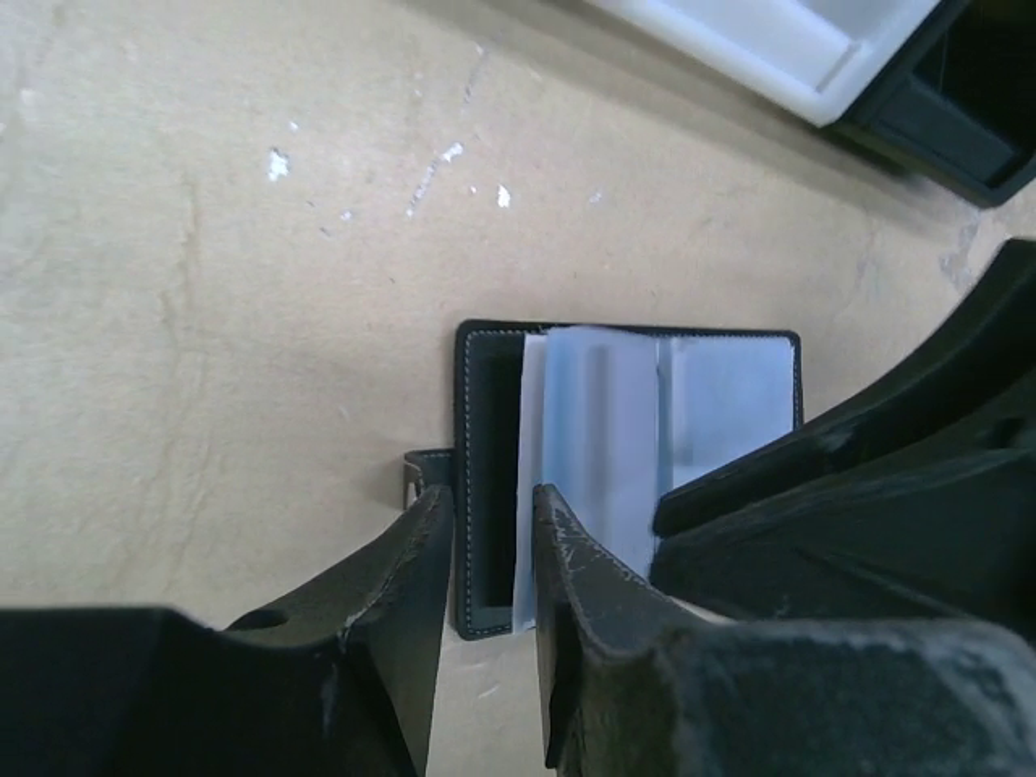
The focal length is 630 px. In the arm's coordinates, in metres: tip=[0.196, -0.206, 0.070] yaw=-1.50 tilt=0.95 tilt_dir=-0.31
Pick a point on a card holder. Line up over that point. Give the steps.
Card holder: at (491, 347)
Where the gripper would land: (418, 477)
Gap right in the image ~ 0.023 m
Gap up in the image ~ 0.041 m
Image right, in the arm's axes = (cos(yaw), sin(yaw)) = (cos(-1.50), sin(-1.50)) = (0.071, -0.997)
Image up, in the arm's axes = (-sin(yaw), cos(yaw)) = (0.997, 0.071)
Move = gap right * image right + gap up * image up = 0.023 * (0.071, -0.997) + 0.041 * (0.997, 0.071) = (0.043, -0.020) m
New position = tip + move = (0.196, -0.206) + (0.043, -0.020) = (0.239, -0.226) m
Length of the move = sqrt(0.043**2 + (-0.020)**2) = 0.047 m
Lined up already (within 0.02 m)? 0.047 >= 0.02, so no
